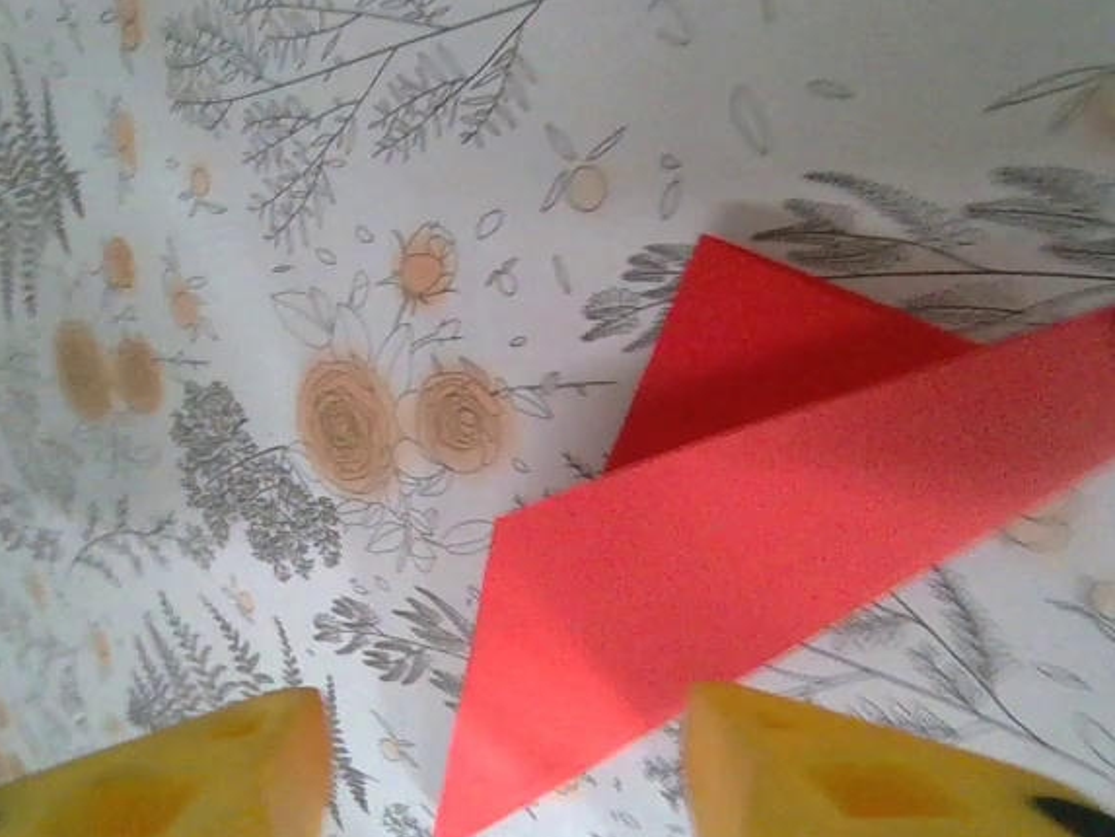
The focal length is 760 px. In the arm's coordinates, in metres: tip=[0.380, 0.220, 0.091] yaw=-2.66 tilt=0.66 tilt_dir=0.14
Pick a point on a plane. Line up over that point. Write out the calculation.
Plane: pixel (785, 569)
Where the gripper would land: (694, 562)
Error right in the image ≈ 0.015 m
Error up in the image ≈ 0.001 m
Image right, in the arm's axes = (cos(yaw), sin(yaw)) = (cos(-2.66), sin(-2.66)) = (-0.886, -0.463)
Image up, in the arm's axes = (-sin(yaw), cos(yaw)) = (0.463, -0.886)
Move = error right × image right + error up × image up = 0.015 × (-0.886, -0.463) + 0.001 × (0.463, -0.886) = (-0.013, -0.008) m
Target = tip + move = (0.380, 0.220) + (-0.013, -0.008) = (0.367, 0.212) m
Distance to move = √((-0.013)² + (-0.008)²) = 0.015 m
Already lined up (within 0.02 m)? 0.015 < 0.02, so yes
